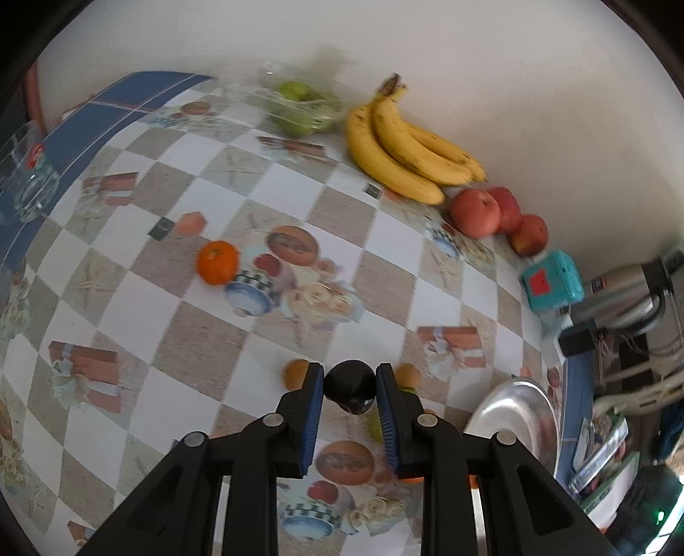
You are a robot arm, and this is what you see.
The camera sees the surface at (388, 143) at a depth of 283 mm.
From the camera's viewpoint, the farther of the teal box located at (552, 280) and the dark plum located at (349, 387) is the teal box.
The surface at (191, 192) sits 221 mm from the camera.
